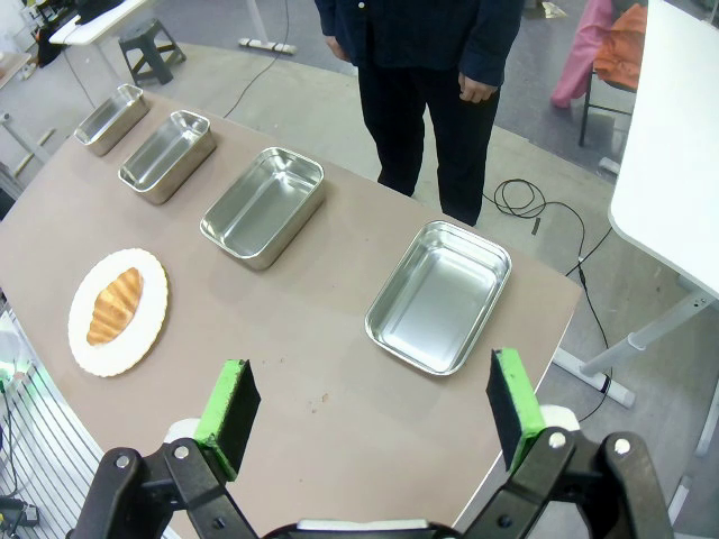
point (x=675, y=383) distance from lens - 115.6 cm
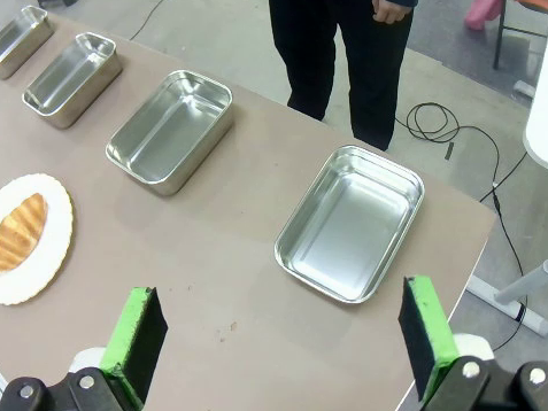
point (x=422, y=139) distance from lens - 158.4 cm
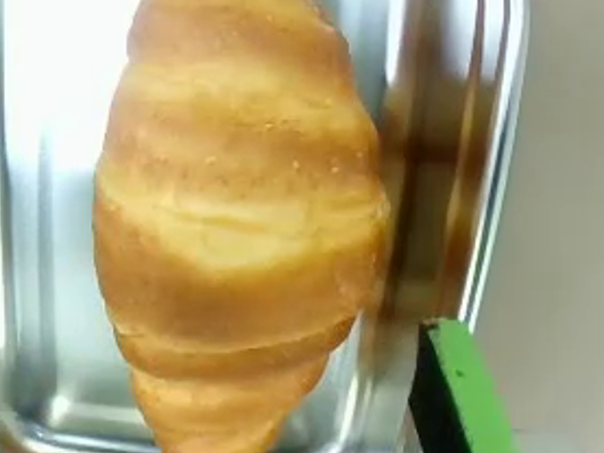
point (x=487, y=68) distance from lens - 14.9 cm
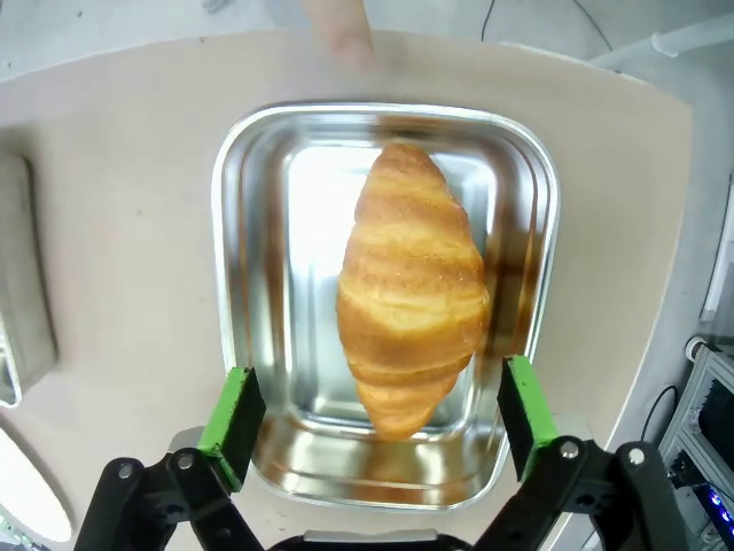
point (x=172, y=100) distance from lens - 18.5 cm
